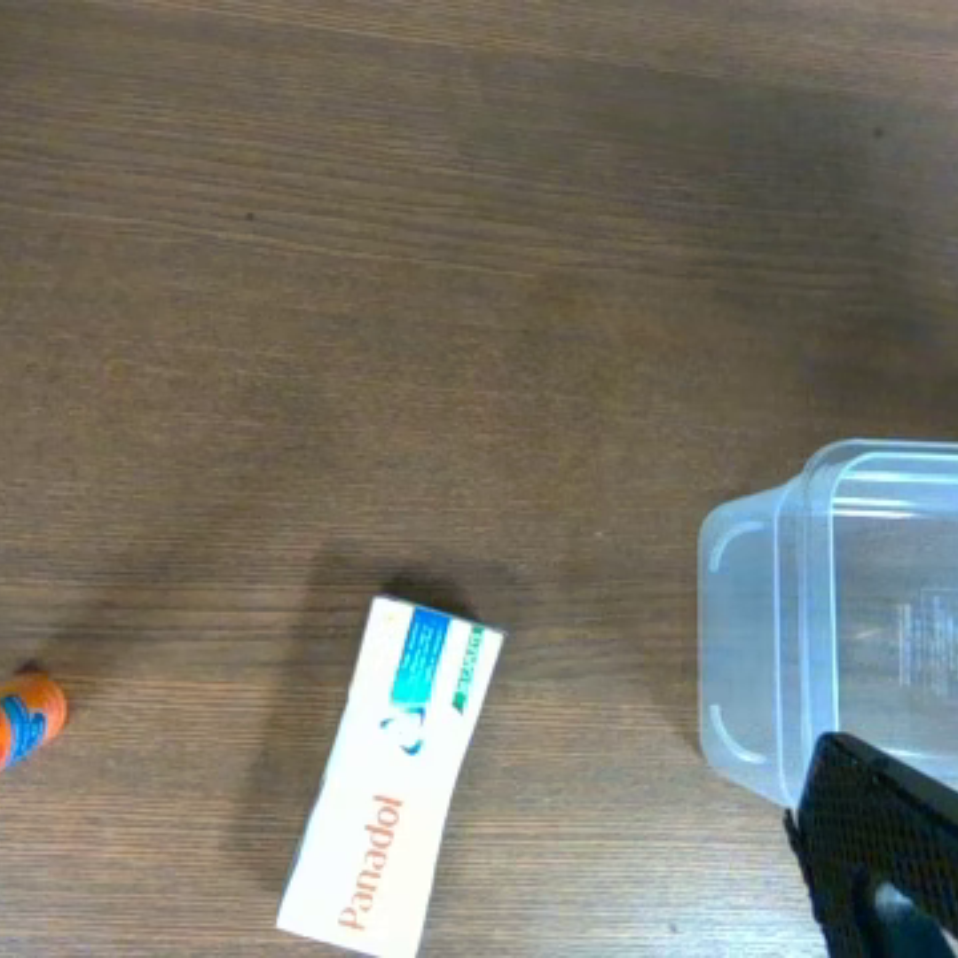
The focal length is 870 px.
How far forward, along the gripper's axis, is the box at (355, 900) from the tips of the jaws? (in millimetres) 134
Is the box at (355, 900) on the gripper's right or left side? left
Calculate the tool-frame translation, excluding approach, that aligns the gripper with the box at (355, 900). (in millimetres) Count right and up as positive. (-12, -191)
